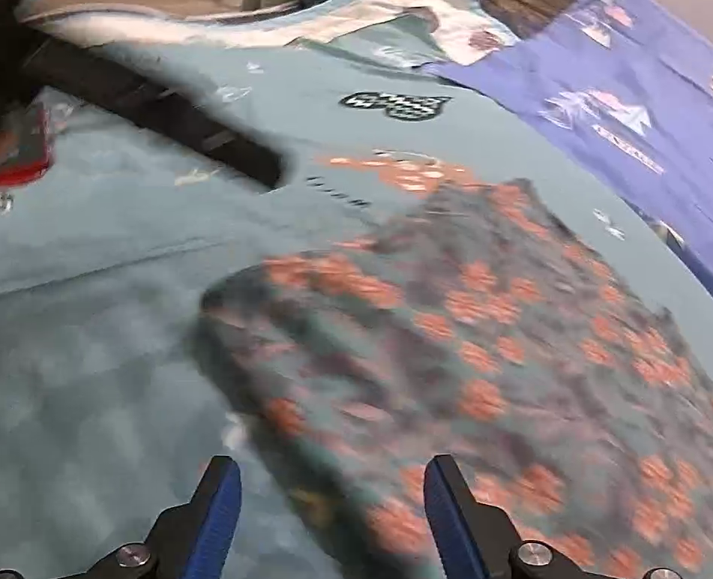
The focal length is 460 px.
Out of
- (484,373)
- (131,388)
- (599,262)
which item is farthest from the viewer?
(599,262)

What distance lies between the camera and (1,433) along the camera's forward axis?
5.44 inches

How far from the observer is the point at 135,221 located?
0.965 feet

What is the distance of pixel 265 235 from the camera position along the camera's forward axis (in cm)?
26.8

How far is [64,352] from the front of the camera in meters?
0.171

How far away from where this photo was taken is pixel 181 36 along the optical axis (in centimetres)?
70.8

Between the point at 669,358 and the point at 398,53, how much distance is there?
80.5 centimetres

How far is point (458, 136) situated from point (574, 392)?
42.0 cm

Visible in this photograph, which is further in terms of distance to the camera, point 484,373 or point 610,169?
point 610,169

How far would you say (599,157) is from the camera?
0.744m

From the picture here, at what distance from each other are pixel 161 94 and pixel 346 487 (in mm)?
145

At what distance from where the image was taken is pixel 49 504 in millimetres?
127

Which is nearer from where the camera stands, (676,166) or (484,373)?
(484,373)

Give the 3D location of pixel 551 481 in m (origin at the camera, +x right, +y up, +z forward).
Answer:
(0.092, -0.086, 0.188)

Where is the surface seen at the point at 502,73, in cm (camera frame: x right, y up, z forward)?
(32.7, 49.0, 92.5)

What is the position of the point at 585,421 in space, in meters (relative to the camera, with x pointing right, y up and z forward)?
(0.122, -0.066, 0.215)

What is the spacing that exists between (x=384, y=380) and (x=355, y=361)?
1.5 cm

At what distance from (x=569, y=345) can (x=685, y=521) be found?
0.132 metres

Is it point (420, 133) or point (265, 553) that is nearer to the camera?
point (265, 553)

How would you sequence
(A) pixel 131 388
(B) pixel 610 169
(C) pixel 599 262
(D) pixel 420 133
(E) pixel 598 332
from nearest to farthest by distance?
1. (A) pixel 131 388
2. (E) pixel 598 332
3. (C) pixel 599 262
4. (D) pixel 420 133
5. (B) pixel 610 169

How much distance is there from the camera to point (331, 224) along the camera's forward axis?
0.289 meters

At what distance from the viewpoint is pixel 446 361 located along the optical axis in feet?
0.714

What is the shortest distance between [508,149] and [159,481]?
544mm
